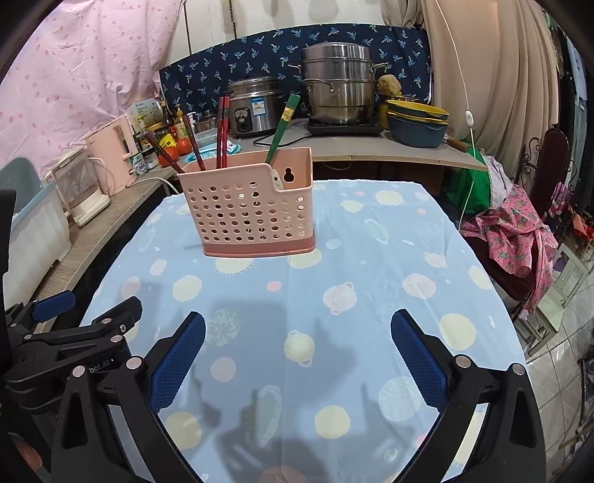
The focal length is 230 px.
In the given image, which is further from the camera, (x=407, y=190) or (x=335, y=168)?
(x=335, y=168)

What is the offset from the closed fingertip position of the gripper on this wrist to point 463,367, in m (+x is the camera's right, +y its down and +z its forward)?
(0.055, 0.003, -0.074)

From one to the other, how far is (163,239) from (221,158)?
21.5 centimetres

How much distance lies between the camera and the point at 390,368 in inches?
7.99

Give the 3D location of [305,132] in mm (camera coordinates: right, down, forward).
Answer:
(29, -471, 842)

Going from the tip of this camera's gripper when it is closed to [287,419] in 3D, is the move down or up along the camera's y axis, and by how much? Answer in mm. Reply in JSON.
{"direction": "down", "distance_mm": 125}

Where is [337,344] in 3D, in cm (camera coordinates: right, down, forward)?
(4.2, 10.2, 23.3)

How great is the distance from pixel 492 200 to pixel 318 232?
0.81 metres

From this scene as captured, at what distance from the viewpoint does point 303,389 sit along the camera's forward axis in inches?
7.84

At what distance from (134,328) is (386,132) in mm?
1005

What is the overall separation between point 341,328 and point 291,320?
5.8 centimetres

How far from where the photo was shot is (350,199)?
456 mm

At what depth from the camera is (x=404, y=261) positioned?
1.033ft

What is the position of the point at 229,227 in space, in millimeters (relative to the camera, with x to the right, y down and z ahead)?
(-100, -33, 323)

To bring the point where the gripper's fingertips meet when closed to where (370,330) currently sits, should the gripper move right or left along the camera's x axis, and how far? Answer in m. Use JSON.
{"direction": "right", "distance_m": 0.080}

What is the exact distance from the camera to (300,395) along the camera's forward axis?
194 mm

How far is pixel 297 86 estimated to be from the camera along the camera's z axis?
3.094 ft

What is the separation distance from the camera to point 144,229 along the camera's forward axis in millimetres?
440

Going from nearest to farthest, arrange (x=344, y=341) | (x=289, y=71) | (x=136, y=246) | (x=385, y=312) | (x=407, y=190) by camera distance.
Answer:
(x=344, y=341)
(x=385, y=312)
(x=136, y=246)
(x=407, y=190)
(x=289, y=71)

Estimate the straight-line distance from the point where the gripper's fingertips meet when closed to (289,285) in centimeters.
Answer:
17.3

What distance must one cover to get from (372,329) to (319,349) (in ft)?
0.21

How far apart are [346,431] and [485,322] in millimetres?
221

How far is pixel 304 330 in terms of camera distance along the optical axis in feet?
0.82

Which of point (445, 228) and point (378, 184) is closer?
point (445, 228)

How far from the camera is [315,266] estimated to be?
324 millimetres

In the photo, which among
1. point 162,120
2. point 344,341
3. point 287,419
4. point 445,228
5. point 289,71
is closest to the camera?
point 287,419
